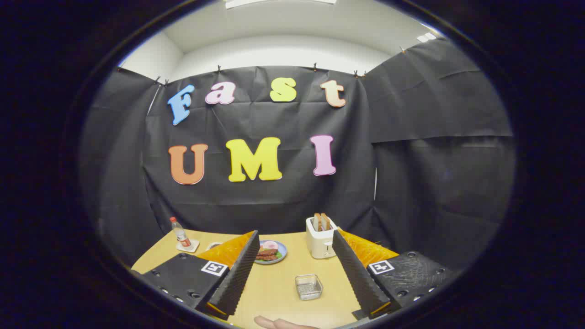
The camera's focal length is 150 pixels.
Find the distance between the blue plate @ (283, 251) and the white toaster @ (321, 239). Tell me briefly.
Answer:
Around 22.9cm, point to point.
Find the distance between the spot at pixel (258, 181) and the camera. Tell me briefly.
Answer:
Approximately 91.2cm.
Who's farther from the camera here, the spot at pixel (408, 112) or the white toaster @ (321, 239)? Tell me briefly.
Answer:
The spot at pixel (408, 112).
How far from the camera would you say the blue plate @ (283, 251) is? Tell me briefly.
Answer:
It's roughly 60.3cm from the lens.
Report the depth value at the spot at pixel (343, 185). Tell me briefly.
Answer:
The spot at pixel (343, 185) sits about 100.1cm away.
